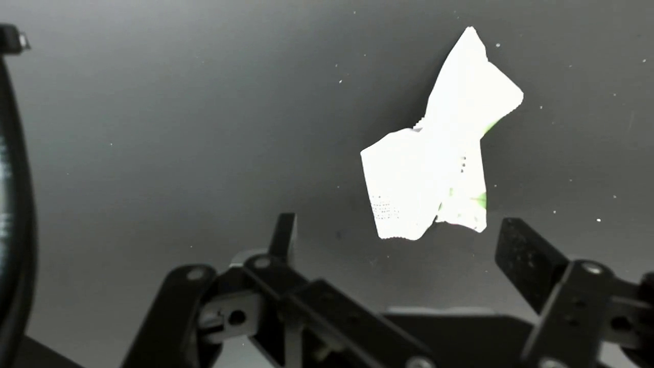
I want to know how far point [586, 190] is from point [235, 297]. Give it in centimetres. approximately 32.4 cm
How far is point [257, 176] from me, looking through this camera? Give it in centimetres. approximately 36.6 cm
Please give distance of point [581, 78] from point [518, 50]. Give it in centimetres. approximately 5.2 cm
How long would a straight line from point [257, 176] to point [59, 135] be? Give it in centimetres. approximately 21.0 cm
Tell me the distance between the camera and point [581, 78]. Give it in centimetres. approximately 28.2 cm
